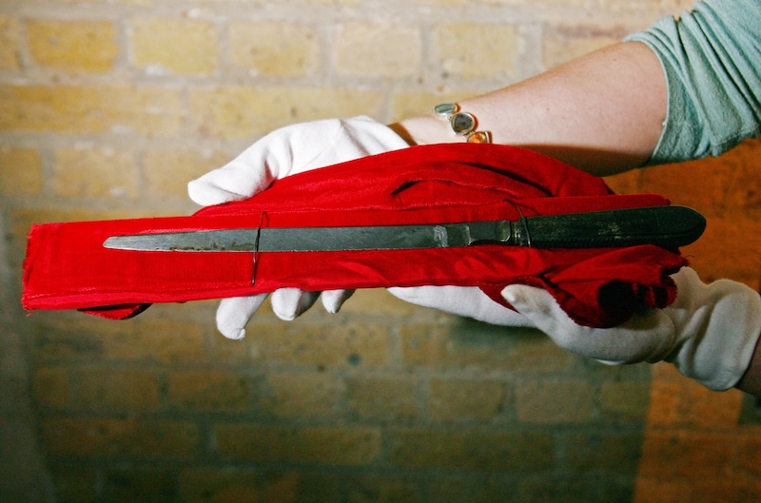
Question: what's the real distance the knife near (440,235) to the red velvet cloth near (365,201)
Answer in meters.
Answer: around 0.043 m

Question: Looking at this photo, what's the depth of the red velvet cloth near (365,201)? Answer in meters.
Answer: around 0.294 m

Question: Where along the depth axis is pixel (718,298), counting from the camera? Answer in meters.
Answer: around 0.335 m

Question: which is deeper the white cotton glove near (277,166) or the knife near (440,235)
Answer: the white cotton glove

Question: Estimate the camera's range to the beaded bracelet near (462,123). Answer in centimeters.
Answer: around 36.3 cm

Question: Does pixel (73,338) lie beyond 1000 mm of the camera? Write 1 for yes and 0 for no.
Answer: 0

